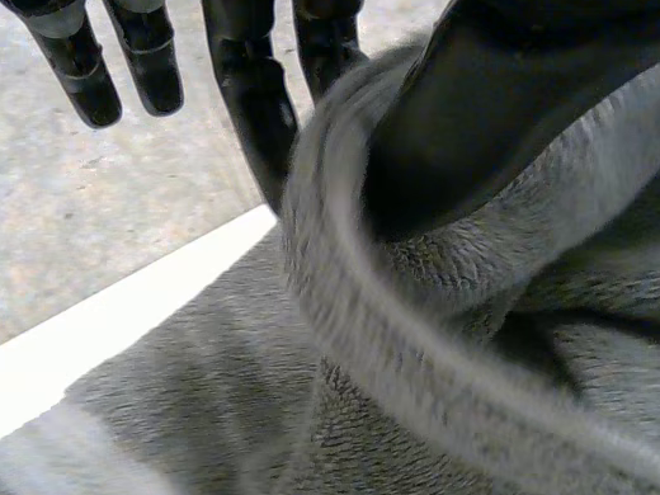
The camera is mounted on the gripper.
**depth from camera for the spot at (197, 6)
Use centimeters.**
60.3 centimeters.

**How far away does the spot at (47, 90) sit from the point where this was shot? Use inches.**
21.6 inches.

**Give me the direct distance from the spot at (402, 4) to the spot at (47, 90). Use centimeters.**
49.0 centimeters.

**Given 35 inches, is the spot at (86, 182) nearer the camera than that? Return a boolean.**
True

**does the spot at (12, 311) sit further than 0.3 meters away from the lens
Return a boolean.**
True

